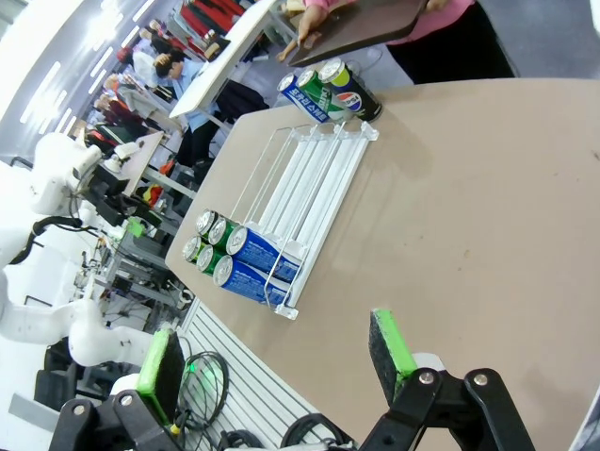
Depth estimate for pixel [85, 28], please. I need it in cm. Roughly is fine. 357
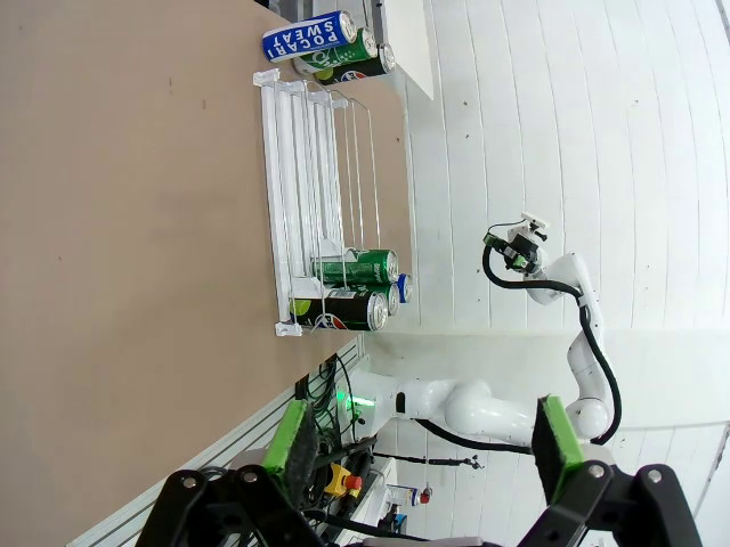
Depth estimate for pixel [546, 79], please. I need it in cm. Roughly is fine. 173
